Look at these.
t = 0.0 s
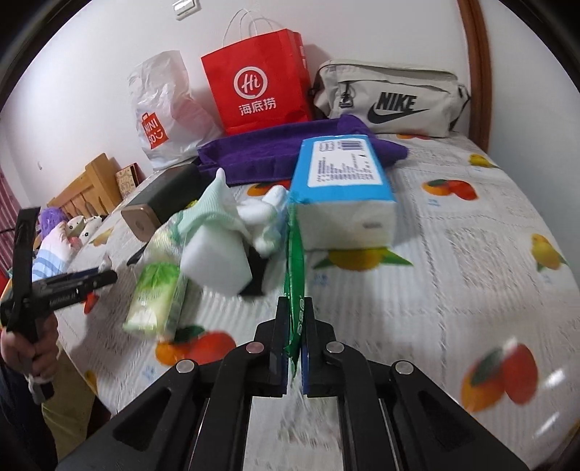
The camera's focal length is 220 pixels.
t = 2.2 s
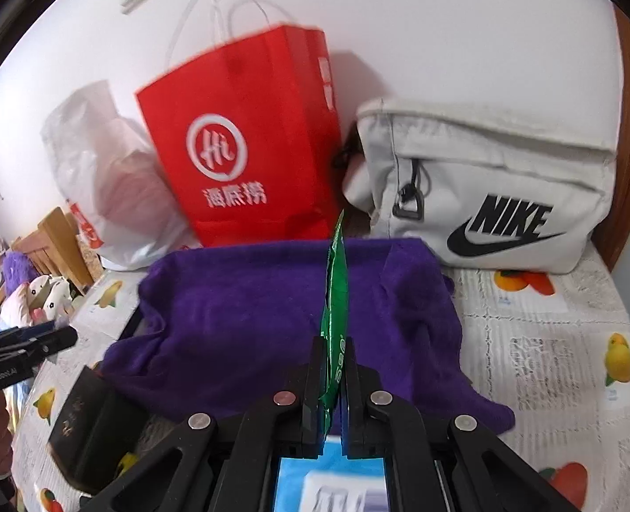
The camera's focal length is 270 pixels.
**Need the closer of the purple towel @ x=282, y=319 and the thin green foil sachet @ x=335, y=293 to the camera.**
thin green foil sachet

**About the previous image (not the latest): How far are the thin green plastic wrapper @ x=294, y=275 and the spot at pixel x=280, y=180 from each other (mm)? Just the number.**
236

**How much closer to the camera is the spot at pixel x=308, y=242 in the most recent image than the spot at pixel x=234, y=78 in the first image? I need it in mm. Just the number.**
96

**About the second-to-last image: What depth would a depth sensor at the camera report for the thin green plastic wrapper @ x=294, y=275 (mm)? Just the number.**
116

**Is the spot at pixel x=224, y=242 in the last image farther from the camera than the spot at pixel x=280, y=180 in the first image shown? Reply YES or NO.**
YES.

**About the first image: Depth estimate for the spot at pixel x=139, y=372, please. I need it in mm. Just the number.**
141

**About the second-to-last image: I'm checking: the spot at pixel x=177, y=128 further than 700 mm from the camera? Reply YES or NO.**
NO.

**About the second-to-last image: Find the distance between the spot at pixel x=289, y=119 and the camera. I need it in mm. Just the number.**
466

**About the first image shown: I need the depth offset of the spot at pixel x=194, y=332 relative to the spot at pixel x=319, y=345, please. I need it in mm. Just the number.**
92

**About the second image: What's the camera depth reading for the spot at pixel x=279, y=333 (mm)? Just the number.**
260

